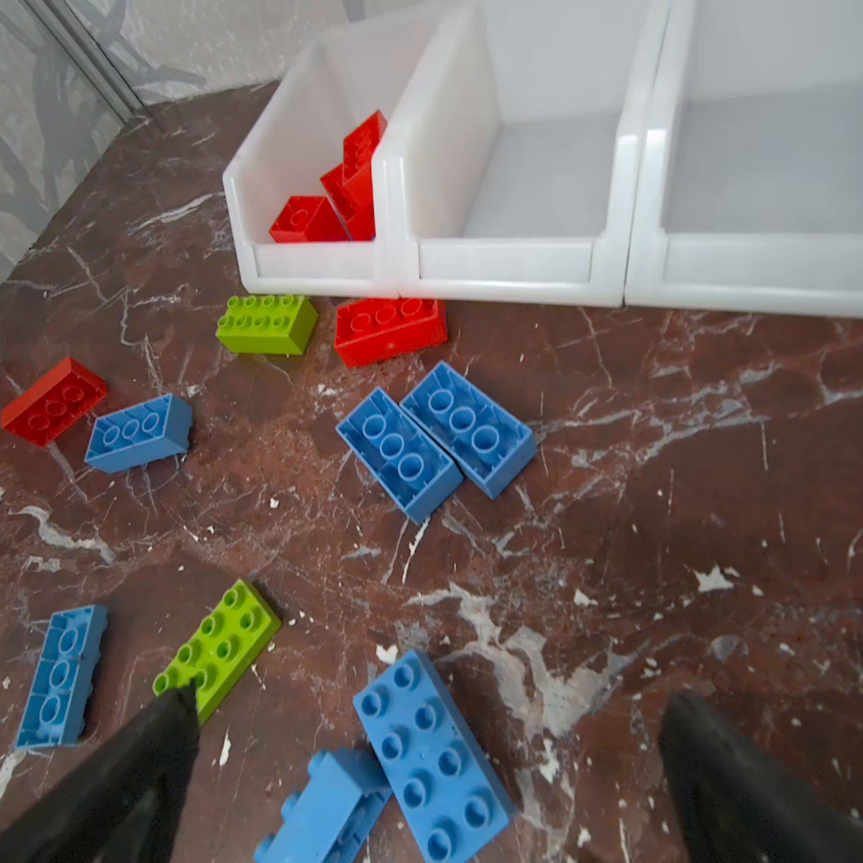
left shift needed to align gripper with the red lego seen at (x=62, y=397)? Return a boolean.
true

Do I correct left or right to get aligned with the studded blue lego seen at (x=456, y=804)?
right

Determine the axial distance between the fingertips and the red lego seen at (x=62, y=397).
~28.0cm

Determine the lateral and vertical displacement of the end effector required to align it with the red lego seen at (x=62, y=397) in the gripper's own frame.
26.5cm left; 5.4cm down

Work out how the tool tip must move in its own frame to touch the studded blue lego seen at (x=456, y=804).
1.4cm right; 9.7cm down; 3.6cm forward

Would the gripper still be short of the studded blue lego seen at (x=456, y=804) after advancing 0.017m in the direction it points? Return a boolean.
true

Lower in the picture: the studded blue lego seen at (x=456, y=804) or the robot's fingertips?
the studded blue lego seen at (x=456, y=804)

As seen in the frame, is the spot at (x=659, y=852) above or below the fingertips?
below

